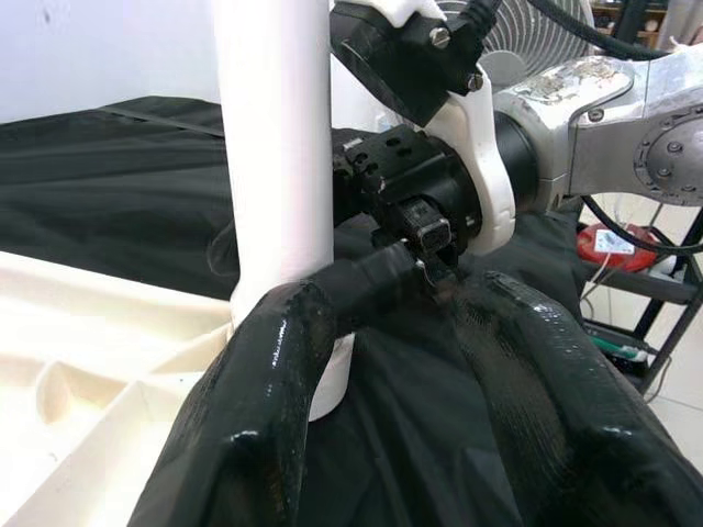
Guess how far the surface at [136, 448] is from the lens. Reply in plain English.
I'd estimate 16.4 centimetres.
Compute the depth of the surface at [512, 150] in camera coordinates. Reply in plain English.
17.8 centimetres or so.
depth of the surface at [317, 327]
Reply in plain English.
Roughly 8.3 centimetres.
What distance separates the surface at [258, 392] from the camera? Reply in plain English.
It's roughly 6.0 centimetres from the lens.
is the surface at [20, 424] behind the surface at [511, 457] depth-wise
Yes
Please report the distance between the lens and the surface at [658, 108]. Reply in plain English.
Maybe 16.9 centimetres.
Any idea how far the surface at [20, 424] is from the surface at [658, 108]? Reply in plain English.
My estimate is 27.3 centimetres.
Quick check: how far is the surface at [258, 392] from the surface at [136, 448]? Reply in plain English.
About 13.4 centimetres apart.
